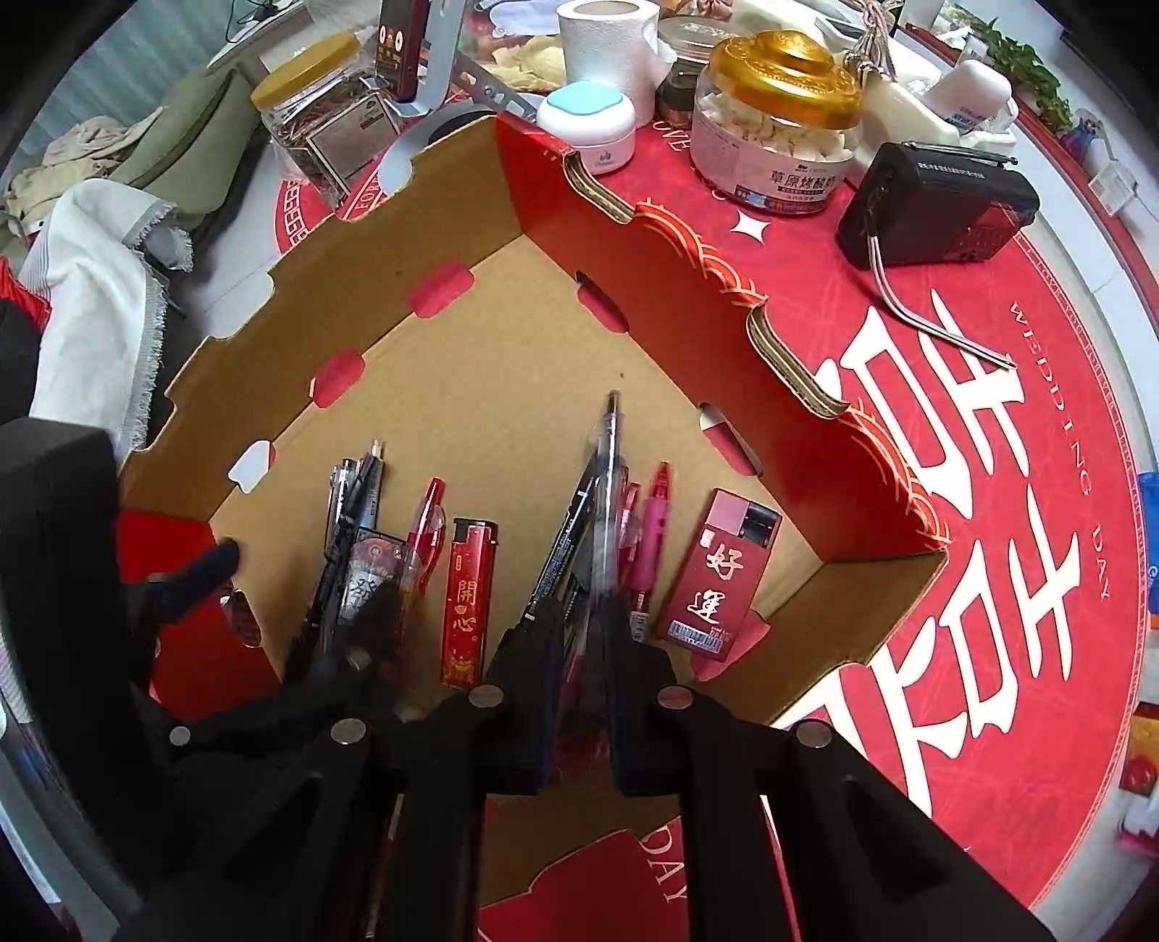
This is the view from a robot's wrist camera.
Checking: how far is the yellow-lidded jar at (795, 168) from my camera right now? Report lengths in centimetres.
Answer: 17.6 cm.
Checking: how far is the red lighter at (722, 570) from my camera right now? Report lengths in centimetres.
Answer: 17.9 cm.
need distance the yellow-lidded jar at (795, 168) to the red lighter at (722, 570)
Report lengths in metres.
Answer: 0.218 m.
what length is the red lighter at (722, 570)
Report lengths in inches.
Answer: 2.7 in.
